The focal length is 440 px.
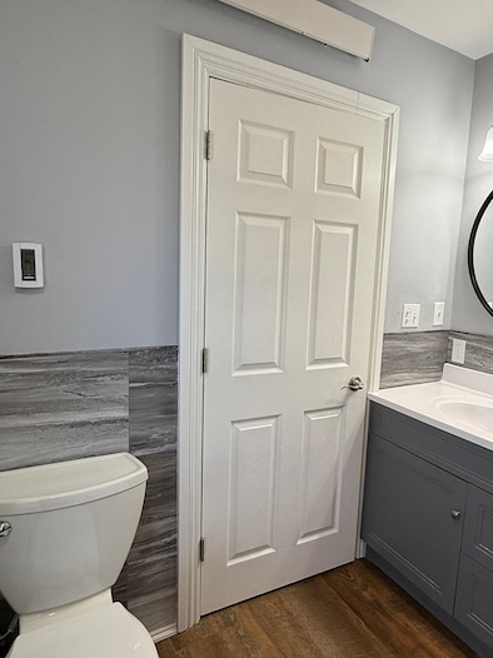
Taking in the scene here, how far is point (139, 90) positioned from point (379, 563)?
87.5 inches

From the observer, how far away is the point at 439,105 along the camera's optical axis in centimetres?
201

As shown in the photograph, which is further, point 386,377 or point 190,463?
point 386,377

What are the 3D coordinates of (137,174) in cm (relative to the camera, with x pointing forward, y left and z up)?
(146, 35, 50)

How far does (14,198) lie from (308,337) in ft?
3.67

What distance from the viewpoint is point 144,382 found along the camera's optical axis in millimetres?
1553

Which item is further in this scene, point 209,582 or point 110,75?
point 209,582

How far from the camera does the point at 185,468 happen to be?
1636 millimetres

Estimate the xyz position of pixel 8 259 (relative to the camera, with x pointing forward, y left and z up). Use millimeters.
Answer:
(1342, 679, 201)

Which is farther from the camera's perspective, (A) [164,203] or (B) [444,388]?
(B) [444,388]

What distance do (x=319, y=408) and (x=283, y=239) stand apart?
0.74 meters

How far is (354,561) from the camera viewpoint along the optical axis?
2.13 metres

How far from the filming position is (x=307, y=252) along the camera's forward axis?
1.75 metres

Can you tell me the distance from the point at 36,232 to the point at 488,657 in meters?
2.13

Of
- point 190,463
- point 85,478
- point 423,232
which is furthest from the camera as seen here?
point 423,232

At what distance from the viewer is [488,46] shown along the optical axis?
1.95 meters

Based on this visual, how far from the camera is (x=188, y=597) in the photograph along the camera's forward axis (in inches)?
67.8

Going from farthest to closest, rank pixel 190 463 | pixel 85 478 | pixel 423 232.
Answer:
pixel 423 232, pixel 190 463, pixel 85 478

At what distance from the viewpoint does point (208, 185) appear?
5.05 ft

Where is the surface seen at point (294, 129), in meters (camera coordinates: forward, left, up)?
(1.65, -0.19, 0.76)

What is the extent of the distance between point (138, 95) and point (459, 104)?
62.0 inches

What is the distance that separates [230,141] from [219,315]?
2.02 ft

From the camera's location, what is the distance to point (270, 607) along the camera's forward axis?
6.04 feet
